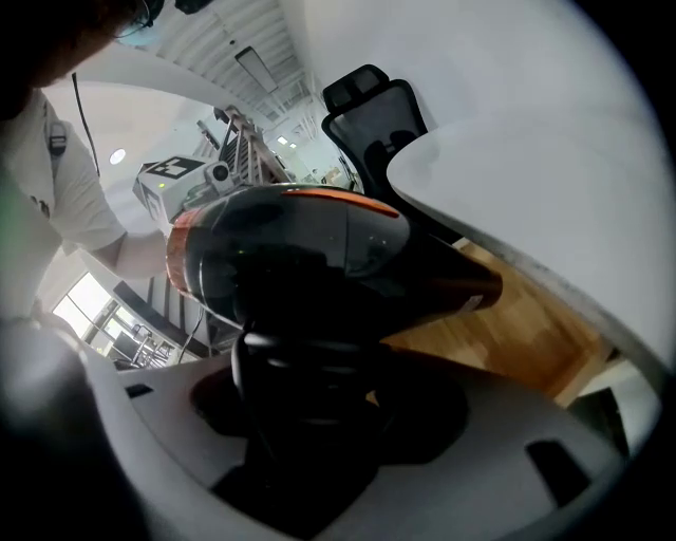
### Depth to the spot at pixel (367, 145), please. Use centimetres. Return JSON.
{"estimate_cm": 73.6}

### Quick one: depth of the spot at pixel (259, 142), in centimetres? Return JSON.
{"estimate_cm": 183.7}

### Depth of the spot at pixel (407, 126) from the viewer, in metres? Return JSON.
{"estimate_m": 0.618}

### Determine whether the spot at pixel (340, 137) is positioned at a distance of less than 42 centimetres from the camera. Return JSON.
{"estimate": false}

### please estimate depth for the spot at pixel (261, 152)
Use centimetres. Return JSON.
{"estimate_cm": 188.0}

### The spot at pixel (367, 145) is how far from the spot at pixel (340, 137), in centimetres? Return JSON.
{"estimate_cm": 15.4}

